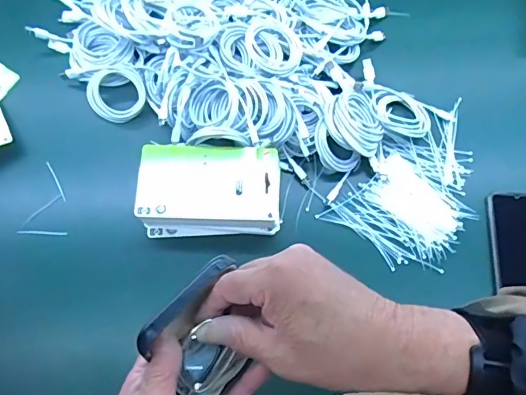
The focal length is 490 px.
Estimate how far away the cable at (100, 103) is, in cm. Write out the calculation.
Endpoints: (86, 95), (145, 95)
Actual span ~ 8.8 cm
Span in pixels = 145 - 86 = 59 px
Depth = focal length * actual span / span in pixels = 490 * 8.8 / 59 = 73.1 cm
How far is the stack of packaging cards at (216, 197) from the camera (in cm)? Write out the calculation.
Endpoints: (136, 190), (279, 190)
Actual span ~ 19.4 cm
Span in pixels = 279 - 136 = 143 px
Depth = focal length * actual span / span in pixels = 490 * 19.4 / 143 = 66.5 cm
